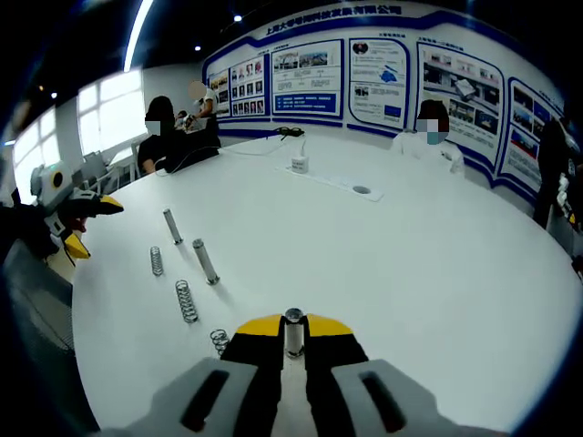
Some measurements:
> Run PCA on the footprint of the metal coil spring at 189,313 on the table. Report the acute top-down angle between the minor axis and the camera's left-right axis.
34°
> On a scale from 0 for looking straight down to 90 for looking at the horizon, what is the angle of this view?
57°
